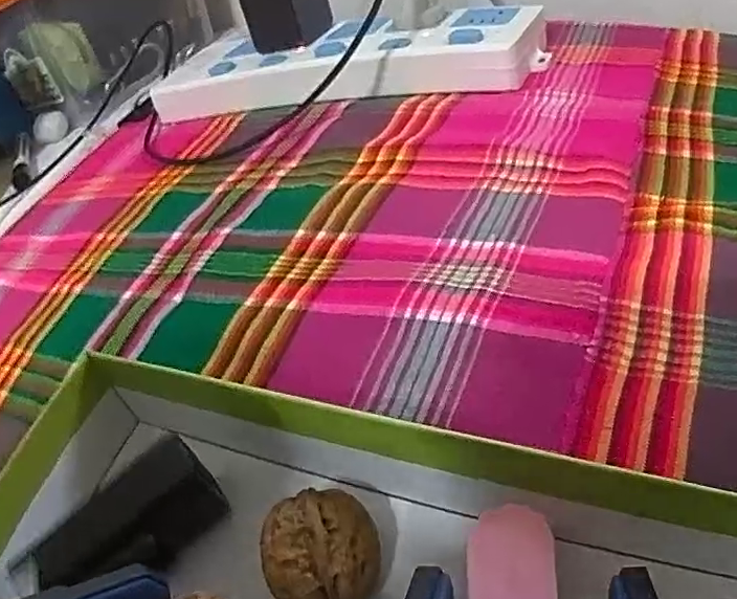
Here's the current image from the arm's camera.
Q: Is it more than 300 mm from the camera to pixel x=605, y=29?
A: Yes
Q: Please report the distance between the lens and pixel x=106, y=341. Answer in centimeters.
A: About 25.3 cm from the camera.
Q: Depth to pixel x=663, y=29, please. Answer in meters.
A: The depth is 0.348 m.
